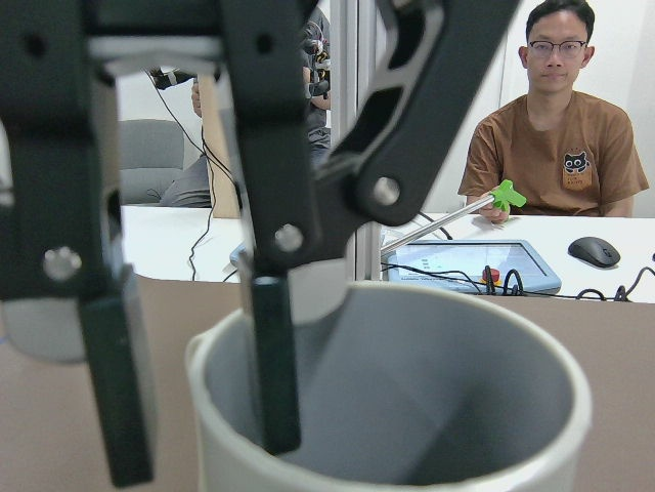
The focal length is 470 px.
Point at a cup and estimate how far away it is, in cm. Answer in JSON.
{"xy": [433, 388], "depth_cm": 14.2}
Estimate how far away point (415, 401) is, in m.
0.14
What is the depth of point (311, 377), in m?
0.14
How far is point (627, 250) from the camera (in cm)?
103.2
